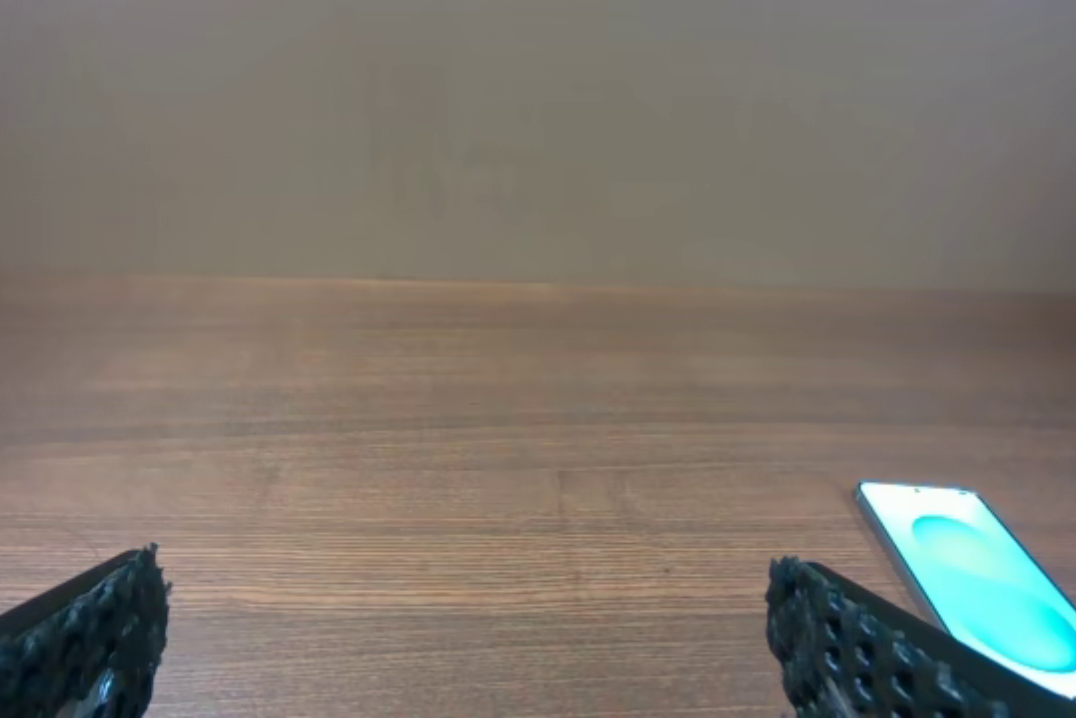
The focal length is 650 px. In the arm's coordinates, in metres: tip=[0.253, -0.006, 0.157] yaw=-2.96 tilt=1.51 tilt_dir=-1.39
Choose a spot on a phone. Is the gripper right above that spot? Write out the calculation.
Phone: pixel (979, 581)
Going straight down, the gripper lands: below the image
Offset right in the image ≈ 0.255 m
Offset up in the image ≈ 0.160 m
Image right, in the arm's axes = (cos(yaw), sin(yaw)) = (cos(-2.96), sin(-2.96)) = (-0.984, -0.181)
Image up, in the arm's axes = (-sin(yaw), cos(yaw)) = (0.181, -0.984)
Move = offset right × image right + offset up × image up = 0.255 × (-0.984, -0.181) + 0.160 × (0.181, -0.984) = (-0.222, -0.204) m
New position = tip + move = (0.253, -0.006) + (-0.222, -0.204) = (0.031, -0.210) m
Distance to move = √((-0.222)² + (-0.204)²) = 0.301 m
Lined up (within 0.02 m)? 0.301 ≥ 0.02, so no
